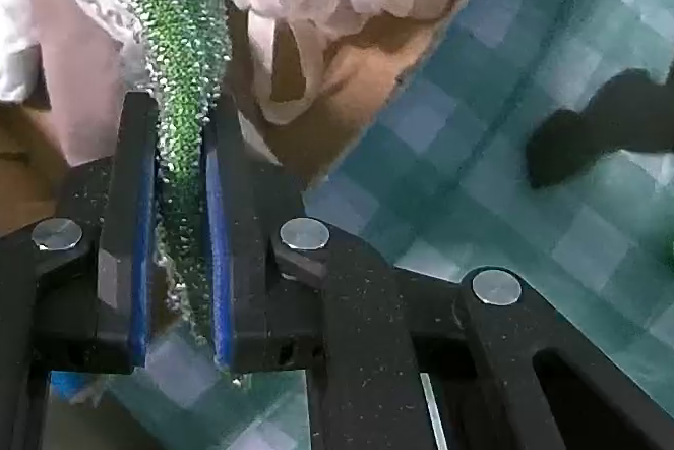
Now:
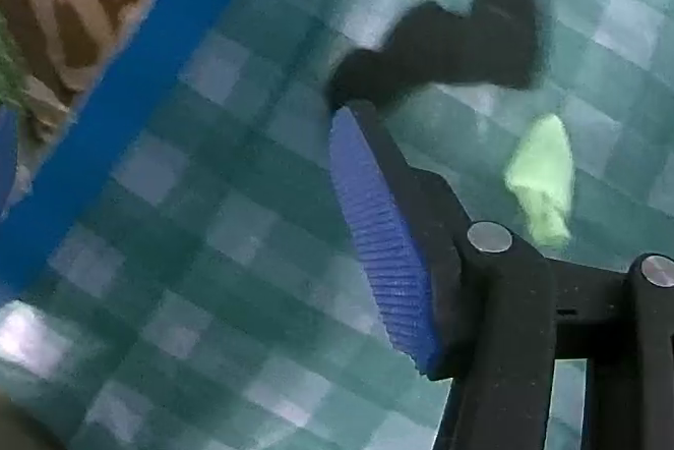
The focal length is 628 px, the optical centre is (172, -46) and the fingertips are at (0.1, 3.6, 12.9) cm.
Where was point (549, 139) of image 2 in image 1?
out of view
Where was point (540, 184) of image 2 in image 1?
out of view
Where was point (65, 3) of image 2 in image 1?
[288, 37]
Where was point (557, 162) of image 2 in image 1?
out of view
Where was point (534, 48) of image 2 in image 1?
out of view
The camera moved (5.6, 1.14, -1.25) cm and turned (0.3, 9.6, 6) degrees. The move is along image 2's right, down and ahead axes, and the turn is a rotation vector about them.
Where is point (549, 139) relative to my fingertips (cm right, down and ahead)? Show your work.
In image 1: out of view, so can't triangulate
Depth ~ 23.9 cm
Right of the camera ~ 17.1 cm
Down from the camera ~ 8.4 cm
From the fingertips = (right, down, depth) - fingertips = (17.1, 8.4, 23.9) - (0.1, 3.6, 12.9) = (17.0, 4.8, 11.0) cm
Would the fingertips close on that exact spot? no
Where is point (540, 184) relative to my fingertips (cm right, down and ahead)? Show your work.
In image 1: out of view, so can't triangulate
Depth ~ 22.4 cm
Right of the camera ~ 15.9 cm
Down from the camera ~ 9.9 cm
From the fingertips = (right, down, depth) - fingertips = (15.9, 9.9, 22.4) - (0.1, 3.6, 12.9) = (15.8, 6.3, 9.5) cm
Would the fingertips close on that exact spot? no
